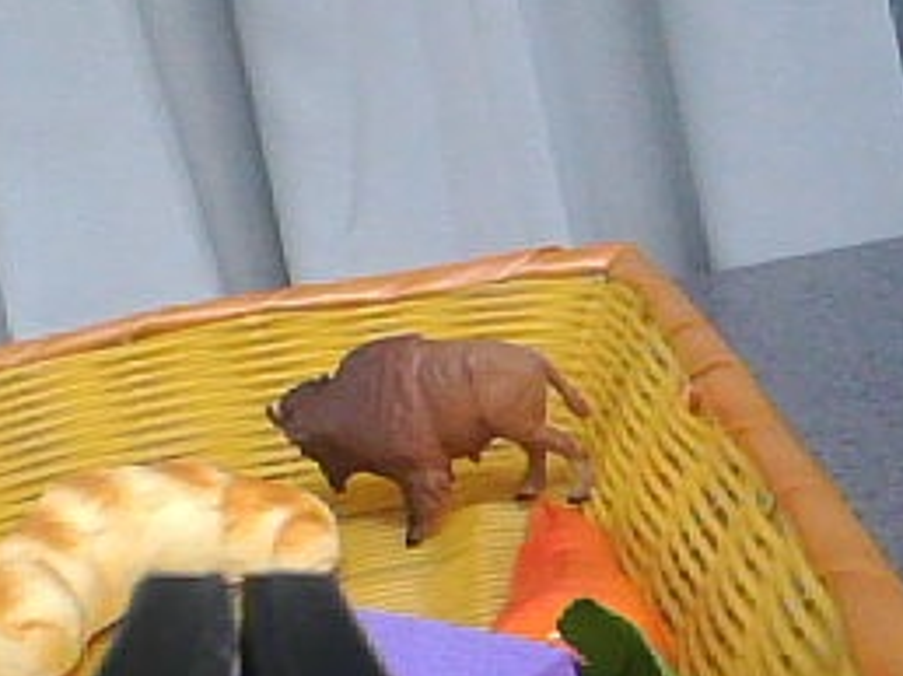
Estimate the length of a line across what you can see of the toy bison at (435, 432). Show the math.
Physical size ≈ 5.1 cm
Opposite edges: (410, 335), (451, 494)
Apparent size = √((451 − 410)² + (494 − 335)²) = 164 px
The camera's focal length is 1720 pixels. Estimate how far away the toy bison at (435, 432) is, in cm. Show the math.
Depth = focal length × physical size / apparent size = 1720 × 5.1 / 164 = 53.5 cm
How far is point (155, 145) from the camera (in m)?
0.764
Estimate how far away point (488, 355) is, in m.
0.504
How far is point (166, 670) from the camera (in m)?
0.096
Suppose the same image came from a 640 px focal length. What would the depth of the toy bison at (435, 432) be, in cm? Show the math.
Depth = focal length × physical size / apparent size = 640 × 5.1 / 164 = 19.9 cm
